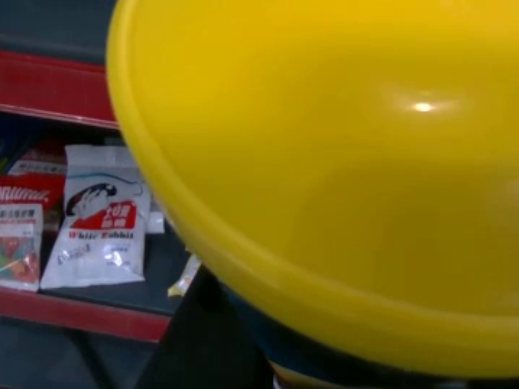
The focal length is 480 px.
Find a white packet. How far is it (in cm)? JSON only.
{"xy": [97, 256], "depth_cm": 64.8}
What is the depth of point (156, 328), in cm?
64.3
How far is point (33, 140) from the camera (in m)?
0.791
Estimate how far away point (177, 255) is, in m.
0.681
